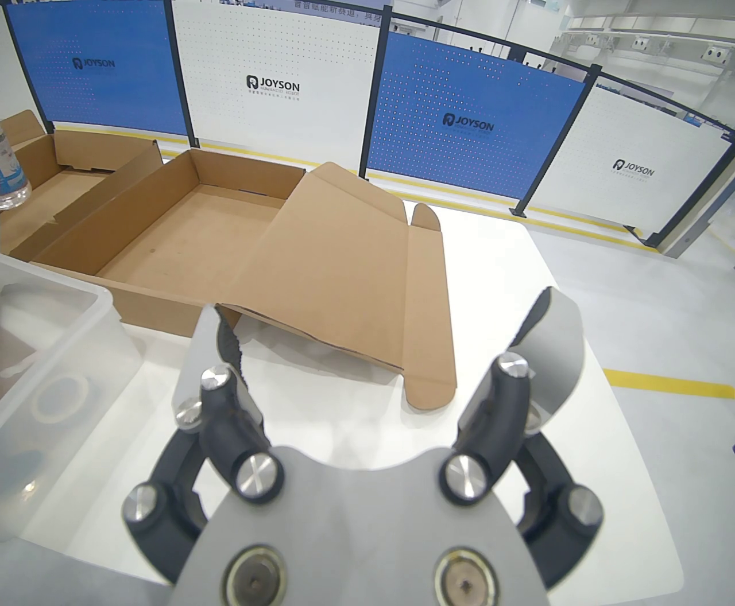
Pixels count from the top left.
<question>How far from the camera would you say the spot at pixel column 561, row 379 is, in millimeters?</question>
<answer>78</answer>
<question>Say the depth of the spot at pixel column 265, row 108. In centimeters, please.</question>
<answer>213.5</answer>
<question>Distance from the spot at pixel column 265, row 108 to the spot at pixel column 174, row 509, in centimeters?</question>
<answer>266.8</answer>
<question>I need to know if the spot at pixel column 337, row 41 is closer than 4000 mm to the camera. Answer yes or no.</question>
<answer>yes</answer>
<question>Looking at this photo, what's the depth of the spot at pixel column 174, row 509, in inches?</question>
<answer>2.4</answer>
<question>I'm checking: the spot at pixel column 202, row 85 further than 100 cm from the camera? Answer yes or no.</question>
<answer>yes</answer>
